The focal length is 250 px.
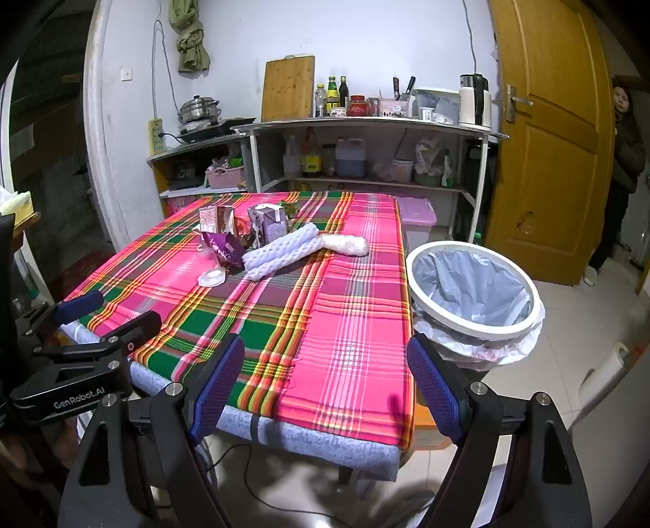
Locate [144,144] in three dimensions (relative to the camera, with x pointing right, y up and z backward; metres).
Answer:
(-1.050, 0.756, -1.040)

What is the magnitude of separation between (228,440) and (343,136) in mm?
1465

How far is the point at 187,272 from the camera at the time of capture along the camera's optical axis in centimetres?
34.7

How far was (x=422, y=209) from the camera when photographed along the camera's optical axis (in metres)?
1.04

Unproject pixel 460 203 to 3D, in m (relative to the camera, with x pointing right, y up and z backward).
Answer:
(0.770, 0.393, -1.217)

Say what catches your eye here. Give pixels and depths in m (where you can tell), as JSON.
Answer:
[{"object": "pink lidded box", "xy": [418, 219], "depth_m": 0.949}, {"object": "foam sleeve", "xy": [284, 252], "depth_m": 0.322}, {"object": "yellow door", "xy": [548, 142]}, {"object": "person", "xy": [621, 162]}, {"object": "blue liner", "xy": [471, 284], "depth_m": 0.441}]

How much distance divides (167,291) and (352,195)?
469 mm

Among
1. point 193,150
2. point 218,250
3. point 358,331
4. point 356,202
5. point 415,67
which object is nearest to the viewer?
point 358,331

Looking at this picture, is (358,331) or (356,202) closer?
(358,331)

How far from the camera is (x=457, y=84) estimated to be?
92.7 centimetres

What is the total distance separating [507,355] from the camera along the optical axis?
271mm

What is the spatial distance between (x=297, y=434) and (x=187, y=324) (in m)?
0.18

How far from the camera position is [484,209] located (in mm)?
1051

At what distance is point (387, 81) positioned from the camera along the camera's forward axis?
3.406ft

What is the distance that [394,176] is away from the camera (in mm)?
1185

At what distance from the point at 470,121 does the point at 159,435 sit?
110.5 centimetres

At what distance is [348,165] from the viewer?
4.024 ft

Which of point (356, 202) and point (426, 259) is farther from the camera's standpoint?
point (356, 202)
